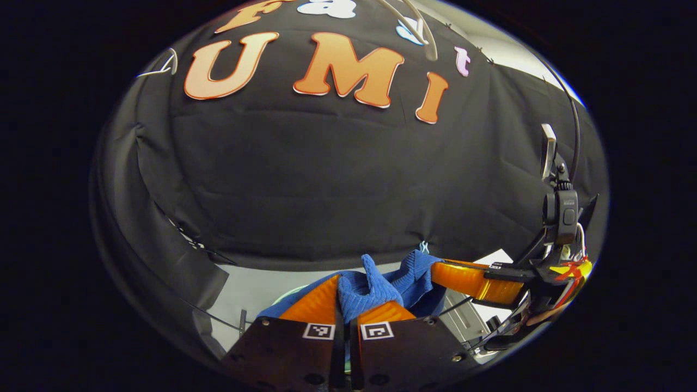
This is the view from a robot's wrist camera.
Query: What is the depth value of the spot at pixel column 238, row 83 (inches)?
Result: 12.1 in
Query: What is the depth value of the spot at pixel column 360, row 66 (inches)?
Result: 14.2 in
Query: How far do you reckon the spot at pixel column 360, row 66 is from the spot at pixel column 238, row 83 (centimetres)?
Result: 35.0 cm
